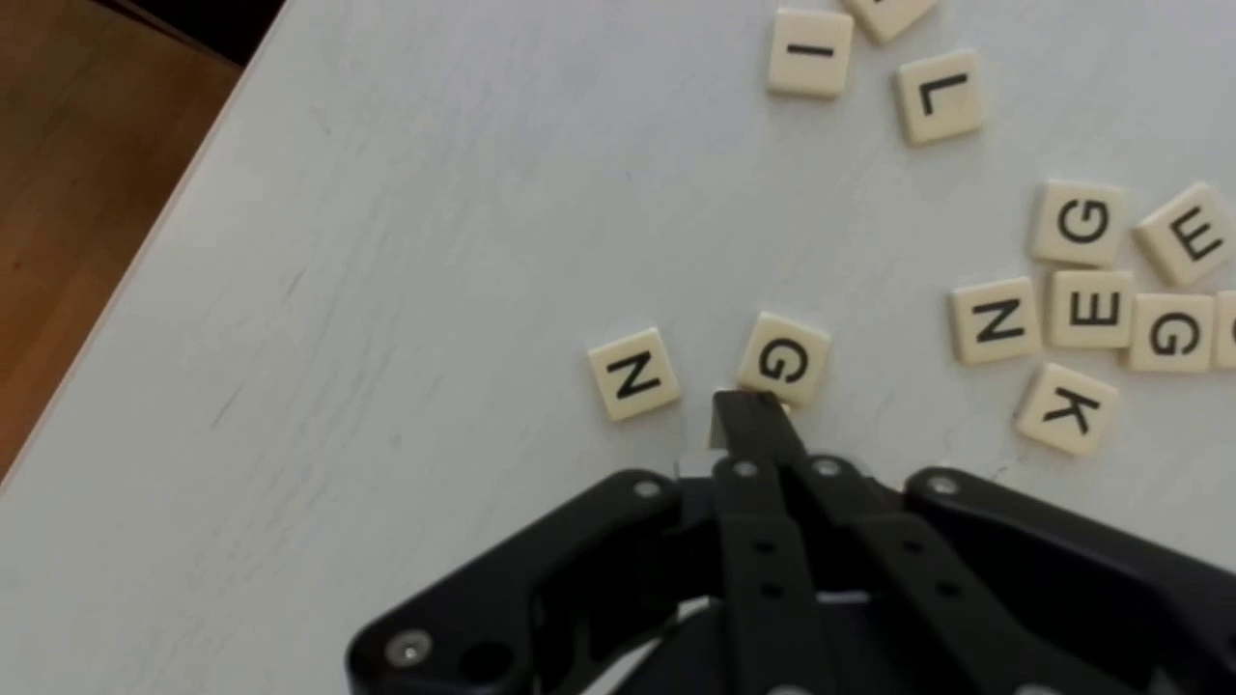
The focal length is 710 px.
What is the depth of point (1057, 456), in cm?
17.7
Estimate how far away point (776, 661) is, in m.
0.07
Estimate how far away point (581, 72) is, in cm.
17.3
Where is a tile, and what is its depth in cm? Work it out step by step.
Pixel: (637, 382)
Endpoints: (621, 338), (647, 410)
Apparent span = √((647 - 621)² + (410 - 338)²) = 77 px
True span ≈ 1.9 cm
Depth = focal length · true span / apparent span = 710 · 1.9 / 77 = 17.5 cm
